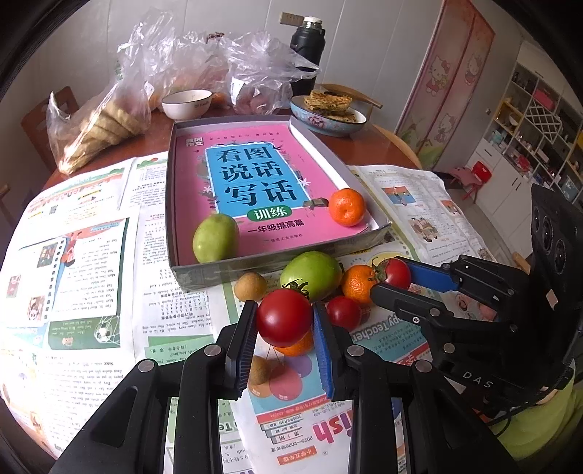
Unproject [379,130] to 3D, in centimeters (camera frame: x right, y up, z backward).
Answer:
(30.6, 39.3, -62.2)

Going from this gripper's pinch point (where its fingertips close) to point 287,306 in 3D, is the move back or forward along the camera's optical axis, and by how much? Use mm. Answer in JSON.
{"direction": "back", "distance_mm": 24}

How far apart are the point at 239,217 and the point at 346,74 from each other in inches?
52.75

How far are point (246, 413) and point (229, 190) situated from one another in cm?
23.5

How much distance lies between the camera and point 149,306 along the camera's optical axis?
0.169 metres

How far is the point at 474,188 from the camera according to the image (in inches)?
77.97

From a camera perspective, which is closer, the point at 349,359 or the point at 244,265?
the point at 349,359

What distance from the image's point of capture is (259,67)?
0.358m

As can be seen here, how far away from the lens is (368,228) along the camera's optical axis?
0.812 feet

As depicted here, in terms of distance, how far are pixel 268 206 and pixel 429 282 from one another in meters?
0.184

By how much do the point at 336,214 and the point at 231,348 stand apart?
189mm

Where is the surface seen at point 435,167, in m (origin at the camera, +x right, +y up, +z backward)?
(1.629, 0.898, -1.965)

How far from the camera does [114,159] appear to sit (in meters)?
0.291

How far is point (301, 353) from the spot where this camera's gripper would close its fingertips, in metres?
0.047

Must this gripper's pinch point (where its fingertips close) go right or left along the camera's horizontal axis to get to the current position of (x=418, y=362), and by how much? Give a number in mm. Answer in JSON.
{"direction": "right", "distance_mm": 49}

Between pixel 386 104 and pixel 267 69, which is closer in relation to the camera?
pixel 267 69

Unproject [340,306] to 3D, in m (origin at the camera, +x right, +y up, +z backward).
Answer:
(0.043, -0.046, -0.175)

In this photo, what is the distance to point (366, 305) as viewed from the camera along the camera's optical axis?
19.1 centimetres

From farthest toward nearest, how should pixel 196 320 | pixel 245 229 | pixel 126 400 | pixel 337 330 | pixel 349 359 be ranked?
1. pixel 245 229
2. pixel 196 320
3. pixel 337 330
4. pixel 349 359
5. pixel 126 400

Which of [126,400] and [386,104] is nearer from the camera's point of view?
[126,400]

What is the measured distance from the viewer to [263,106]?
42.6 cm

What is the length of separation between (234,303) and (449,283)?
0.588 ft

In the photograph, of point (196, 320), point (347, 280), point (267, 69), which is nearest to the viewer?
point (196, 320)

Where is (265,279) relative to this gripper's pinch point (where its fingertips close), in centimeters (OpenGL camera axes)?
(-1.8, 0.9, -5.7)

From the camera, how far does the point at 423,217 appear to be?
1.061ft

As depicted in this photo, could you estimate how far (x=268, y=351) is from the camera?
6.59 inches

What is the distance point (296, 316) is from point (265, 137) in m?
0.347
